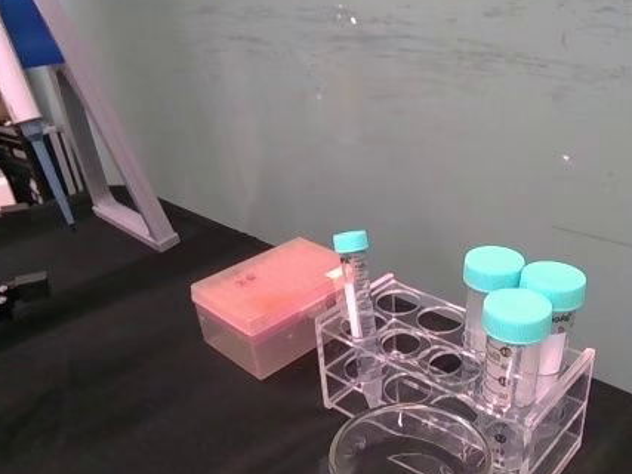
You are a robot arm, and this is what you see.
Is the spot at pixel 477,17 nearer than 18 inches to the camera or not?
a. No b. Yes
a. No

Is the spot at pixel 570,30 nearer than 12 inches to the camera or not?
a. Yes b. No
b. No

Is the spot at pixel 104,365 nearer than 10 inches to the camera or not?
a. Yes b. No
b. No

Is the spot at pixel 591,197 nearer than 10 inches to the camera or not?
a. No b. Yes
a. No

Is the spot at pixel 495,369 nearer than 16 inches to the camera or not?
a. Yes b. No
a. Yes

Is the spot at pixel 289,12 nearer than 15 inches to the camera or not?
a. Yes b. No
b. No

